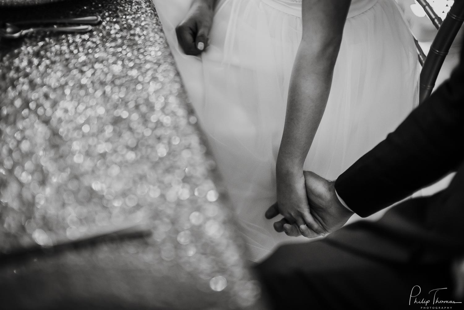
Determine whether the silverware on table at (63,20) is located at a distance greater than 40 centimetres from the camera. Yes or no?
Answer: Yes.
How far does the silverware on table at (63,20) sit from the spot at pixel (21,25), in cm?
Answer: The vector from the spot at pixel (21,25) to the silverware on table at (63,20) has a length of 8 centimetres.
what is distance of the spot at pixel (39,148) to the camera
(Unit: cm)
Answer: The camera is separated from the spot at pixel (39,148) by 65 centimetres.
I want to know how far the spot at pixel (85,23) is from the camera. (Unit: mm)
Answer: Looking through the camera, the spot at pixel (85,23) is about 822 millimetres away.
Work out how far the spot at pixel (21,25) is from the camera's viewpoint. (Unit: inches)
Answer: The spot at pixel (21,25) lies at roughly 31 inches from the camera.
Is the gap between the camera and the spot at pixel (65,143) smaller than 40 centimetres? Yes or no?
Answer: No.
